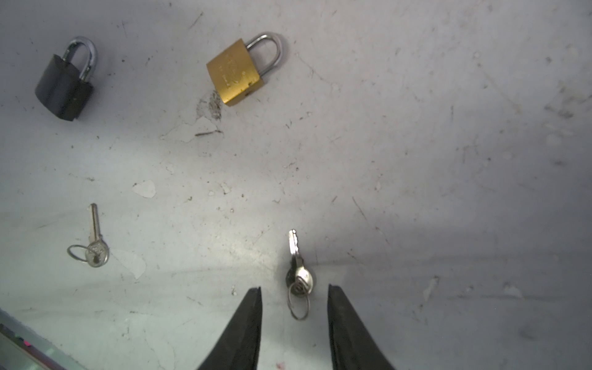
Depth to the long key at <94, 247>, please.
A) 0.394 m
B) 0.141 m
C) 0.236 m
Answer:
B
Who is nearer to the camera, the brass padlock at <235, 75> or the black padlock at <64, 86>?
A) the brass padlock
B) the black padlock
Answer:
A
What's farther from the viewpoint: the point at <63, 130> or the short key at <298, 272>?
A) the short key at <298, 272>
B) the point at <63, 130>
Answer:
B
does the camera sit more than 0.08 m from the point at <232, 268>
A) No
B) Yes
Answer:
B
